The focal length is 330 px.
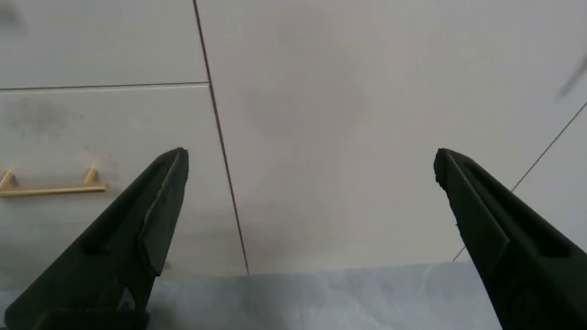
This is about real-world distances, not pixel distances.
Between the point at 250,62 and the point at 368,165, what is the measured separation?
0.732 feet

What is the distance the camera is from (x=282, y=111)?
0.361m

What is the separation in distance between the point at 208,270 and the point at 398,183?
0.421 metres

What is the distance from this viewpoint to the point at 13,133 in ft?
1.130

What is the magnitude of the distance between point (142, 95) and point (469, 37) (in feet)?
1.033

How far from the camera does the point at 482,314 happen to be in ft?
2.352

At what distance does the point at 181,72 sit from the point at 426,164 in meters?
0.335

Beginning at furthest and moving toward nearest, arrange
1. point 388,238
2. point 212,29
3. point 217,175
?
1. point 388,238
2. point 217,175
3. point 212,29

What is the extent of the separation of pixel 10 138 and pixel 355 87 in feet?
1.226

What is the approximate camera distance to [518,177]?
48.8 cm

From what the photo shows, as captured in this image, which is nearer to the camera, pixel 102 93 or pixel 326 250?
pixel 102 93

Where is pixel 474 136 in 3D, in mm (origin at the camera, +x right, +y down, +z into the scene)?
(227, -36, 413)

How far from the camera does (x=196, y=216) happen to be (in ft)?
1.673

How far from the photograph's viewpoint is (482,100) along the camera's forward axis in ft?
1.198

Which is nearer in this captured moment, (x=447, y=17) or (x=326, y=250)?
(x=447, y=17)

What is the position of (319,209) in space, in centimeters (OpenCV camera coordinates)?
(4.2, 7.0, 52.8)

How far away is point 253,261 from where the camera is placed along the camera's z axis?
652mm

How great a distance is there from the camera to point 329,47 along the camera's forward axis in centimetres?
30.2

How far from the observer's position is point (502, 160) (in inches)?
17.87

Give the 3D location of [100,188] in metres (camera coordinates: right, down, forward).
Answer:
(-0.228, 0.028, 0.386)

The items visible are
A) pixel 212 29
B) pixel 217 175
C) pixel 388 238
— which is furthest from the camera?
pixel 388 238

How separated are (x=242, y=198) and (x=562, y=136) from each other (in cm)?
43.3

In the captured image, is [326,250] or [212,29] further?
[326,250]
